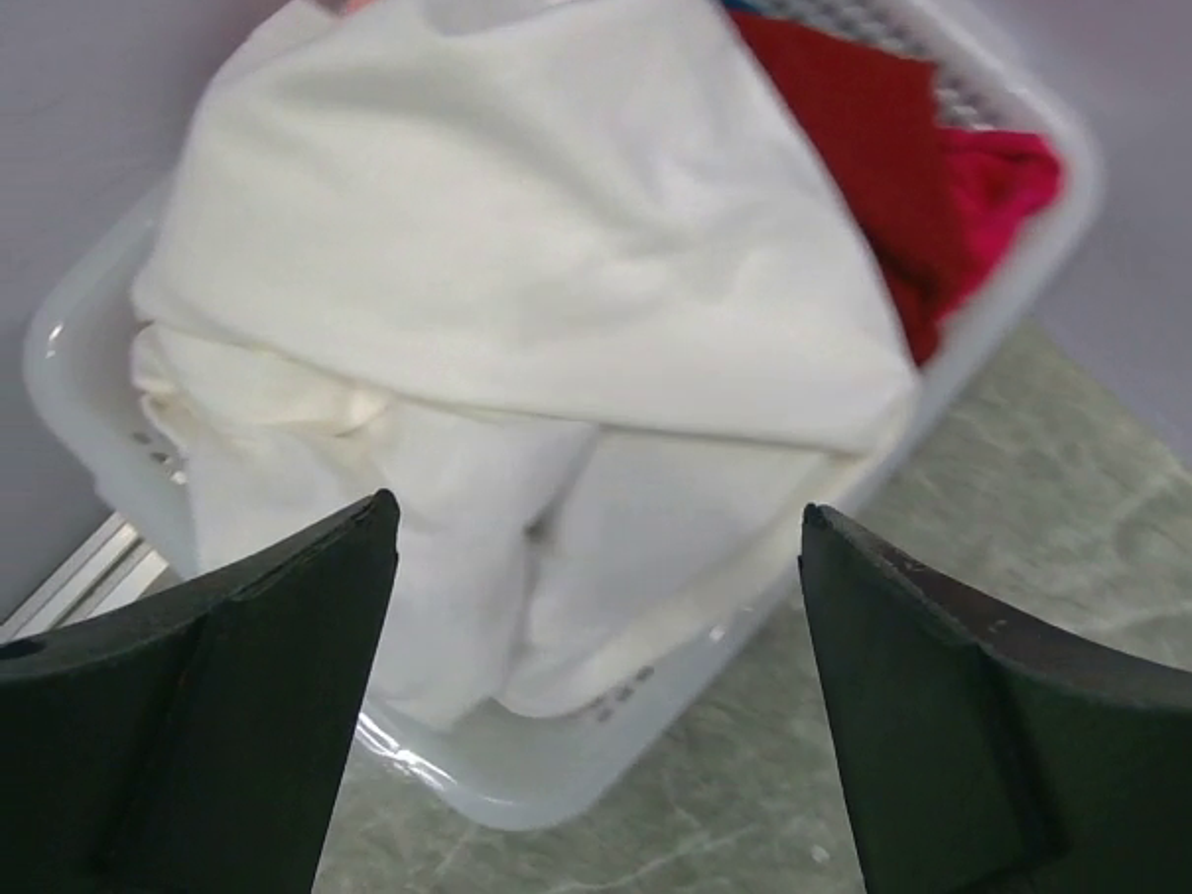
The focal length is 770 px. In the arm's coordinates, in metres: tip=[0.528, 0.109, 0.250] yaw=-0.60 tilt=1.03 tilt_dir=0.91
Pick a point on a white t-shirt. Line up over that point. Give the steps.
White t-shirt: pixel (534, 245)
Going straight down, the gripper lands at: (578, 525)
Offset right in the picture ~ -0.015 m
Offset up in the picture ~ 0.078 m
Picture right, in the arm's axes = (cos(yaw), sin(yaw)) = (cos(-0.60), sin(-0.60)) = (0.825, -0.565)
Picture up, in the arm's axes = (-sin(yaw), cos(yaw)) = (0.565, 0.825)
Move = offset right * picture right + offset up * picture up = -0.015 * (0.825, -0.565) + 0.078 * (0.565, 0.825) = (0.032, 0.073) m
Goal = tip + move = (0.528, 0.109) + (0.032, 0.073) = (0.560, 0.182) m
Length of the move = sqrt(0.032**2 + 0.073**2) = 0.080 m
Lined up to begin with (within 0.02 m)? 0.080 >= 0.02, so no
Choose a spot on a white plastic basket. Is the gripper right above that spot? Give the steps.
White plastic basket: pixel (574, 765)
Going straight down, the gripper lands at: (578, 525)
Offset right in the picture ~ 0.003 m
Offset up in the picture ~ -0.082 m
Picture right, in the arm's axes = (cos(yaw), sin(yaw)) = (cos(-0.60), sin(-0.60)) = (0.825, -0.565)
Picture up, in the arm's axes = (-sin(yaw), cos(yaw)) = (0.565, 0.825)
Move = offset right * picture right + offset up * picture up = 0.003 * (0.825, -0.565) + (-0.082) * (0.565, 0.825) = (-0.044, -0.069) m
Goal = tip + move = (0.528, 0.109) + (-0.044, -0.069) = (0.484, 0.040) m
Length of the move = sqrt((-0.044)**2 + (-0.069)**2) = 0.082 m
Lined up (within 0.02 m)? 0.082 >= 0.02, so no
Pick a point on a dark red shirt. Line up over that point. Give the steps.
Dark red shirt: pixel (858, 127)
Going straight down, the gripper lands at: (578, 525)
Offset right in the picture ~ 0.099 m
Offset up in the picture ~ 0.147 m
Picture right, in the arm's axes = (cos(yaw), sin(yaw)) = (cos(-0.60), sin(-0.60)) = (0.825, -0.565)
Picture up, in the arm's axes = (-sin(yaw), cos(yaw)) = (0.565, 0.825)
Move = offset right * picture right + offset up * picture up = 0.099 * (0.825, -0.565) + 0.147 * (0.565, 0.825) = (0.165, 0.065) m
Goal = tip + move = (0.528, 0.109) + (0.165, 0.065) = (0.693, 0.174) m
Length of the move = sqrt(0.165**2 + 0.065**2) = 0.177 m
Lined up to begin with (within 0.02 m)? 0.177 >= 0.02, so no
